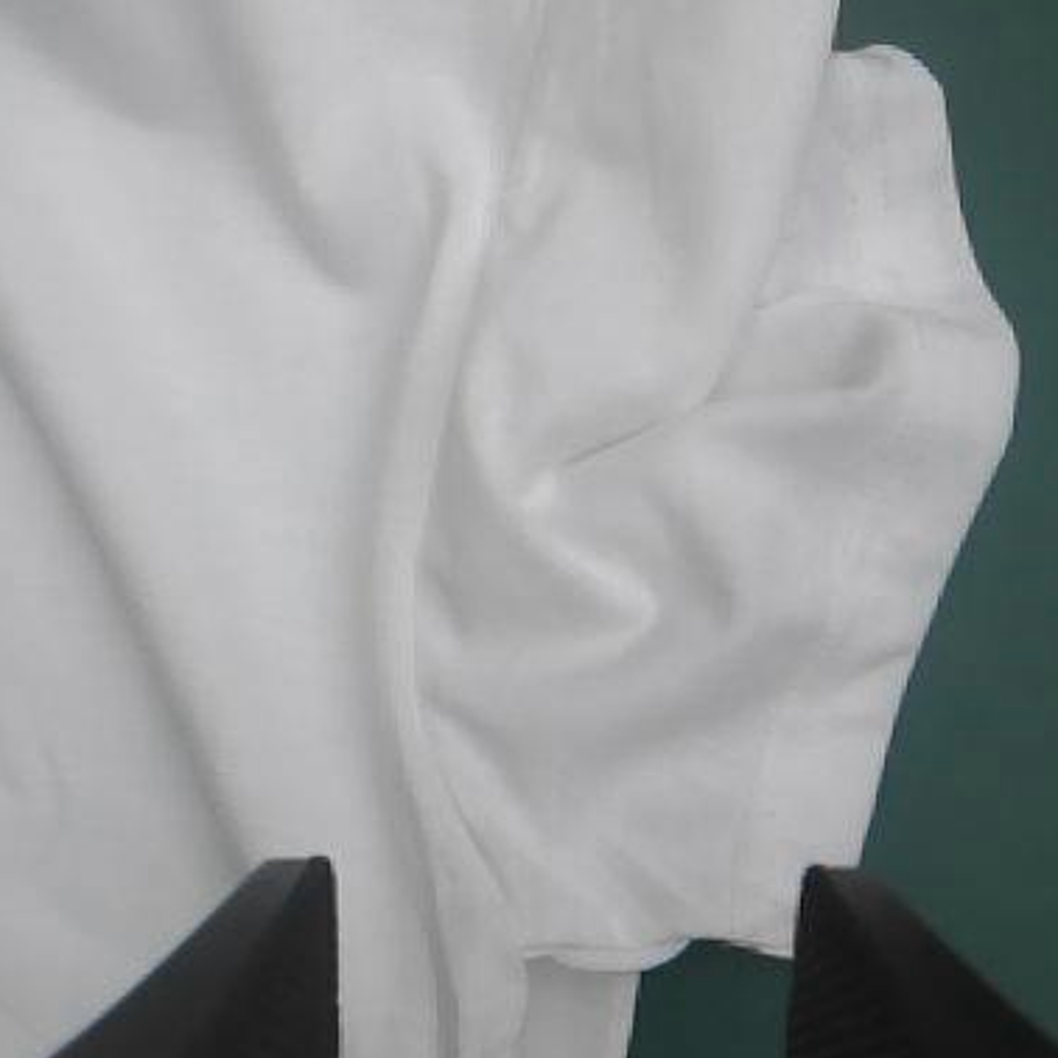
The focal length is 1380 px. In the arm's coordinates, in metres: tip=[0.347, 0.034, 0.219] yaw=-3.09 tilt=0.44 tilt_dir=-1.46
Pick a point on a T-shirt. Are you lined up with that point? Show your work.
T-shirt: at (776, 549)
Spot straight below the gripper: (570, 828)
Error right in the image ≈ 0.038 m
Error up in the image ≈ 0.053 m
Image right, in the arm's axes = (cos(yaw), sin(yaw)) = (cos(-3.09), sin(-3.09)) = (-0.999, -0.052)
Image up, in the arm's axes = (-sin(yaw), cos(yaw)) = (0.052, -0.999)
Move = error right × image right + error up × image up = 0.038 × (-0.999, -0.052) + 0.053 × (0.052, -0.999) = (-0.035, -0.055) m
Goal = tip + move = (0.347, 0.034) + (-0.035, -0.055) = (0.312, -0.021) m
Length of the move = √((-0.035)² + (-0.055)²) = 0.065 m
Lined up (within 0.02 m)? 0.065 ≥ 0.02, so no
